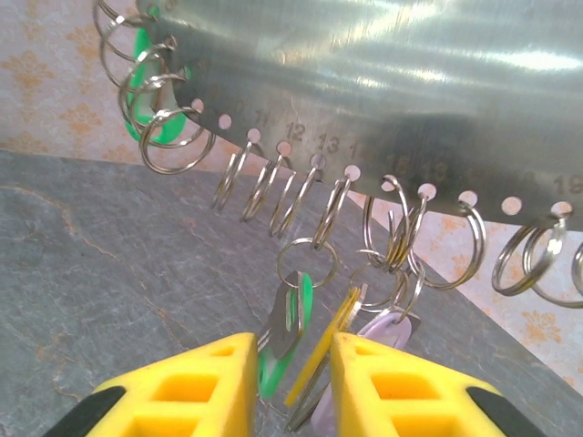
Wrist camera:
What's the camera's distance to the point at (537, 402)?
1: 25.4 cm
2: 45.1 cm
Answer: 2
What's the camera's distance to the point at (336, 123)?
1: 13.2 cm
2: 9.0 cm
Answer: 2
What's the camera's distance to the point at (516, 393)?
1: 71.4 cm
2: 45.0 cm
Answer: 2
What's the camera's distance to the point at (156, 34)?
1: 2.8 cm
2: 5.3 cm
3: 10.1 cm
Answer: 3
